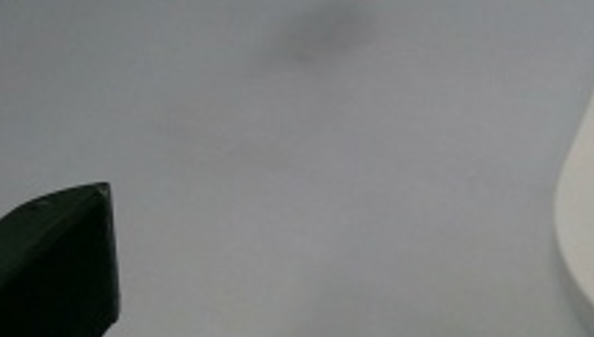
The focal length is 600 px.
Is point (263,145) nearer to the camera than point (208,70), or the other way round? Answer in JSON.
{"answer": "point (263,145)"}

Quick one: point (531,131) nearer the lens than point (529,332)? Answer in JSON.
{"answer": false}

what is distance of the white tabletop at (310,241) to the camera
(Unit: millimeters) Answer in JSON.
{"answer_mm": 250}

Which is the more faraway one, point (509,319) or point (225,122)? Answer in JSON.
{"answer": "point (225,122)"}

